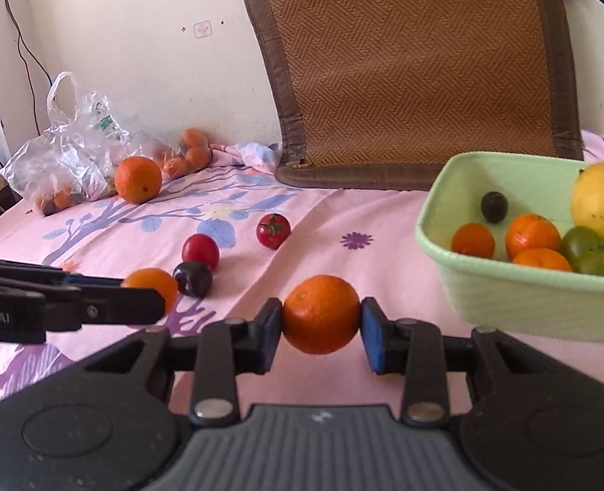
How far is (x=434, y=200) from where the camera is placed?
211 mm

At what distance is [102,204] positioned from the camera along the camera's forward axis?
1.556ft

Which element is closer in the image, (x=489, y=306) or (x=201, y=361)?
(x=201, y=361)

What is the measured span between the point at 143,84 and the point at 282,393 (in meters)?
0.601

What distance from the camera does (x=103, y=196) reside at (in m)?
0.494

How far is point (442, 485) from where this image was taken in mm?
39

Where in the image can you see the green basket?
(543, 298)

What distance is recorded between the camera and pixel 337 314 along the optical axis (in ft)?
0.438

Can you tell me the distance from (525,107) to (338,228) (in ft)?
0.861

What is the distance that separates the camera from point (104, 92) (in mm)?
606

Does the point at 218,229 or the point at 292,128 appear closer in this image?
the point at 218,229

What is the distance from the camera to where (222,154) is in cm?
53.9

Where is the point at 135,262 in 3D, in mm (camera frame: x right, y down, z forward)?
(-154, 18, 307)

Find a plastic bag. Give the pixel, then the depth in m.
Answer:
[68,153], 0.502 m

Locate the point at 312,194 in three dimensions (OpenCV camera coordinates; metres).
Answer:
(0.011, -0.054, 0.382)

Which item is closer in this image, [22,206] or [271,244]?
[271,244]

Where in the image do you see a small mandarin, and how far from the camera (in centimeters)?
[320, 314], 13.3 centimeters

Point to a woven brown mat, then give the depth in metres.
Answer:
(413, 53), 0.353 metres

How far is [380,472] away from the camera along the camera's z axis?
0.042 meters

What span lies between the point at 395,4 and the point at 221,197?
12.08 inches

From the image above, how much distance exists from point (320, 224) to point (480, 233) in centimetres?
14.3
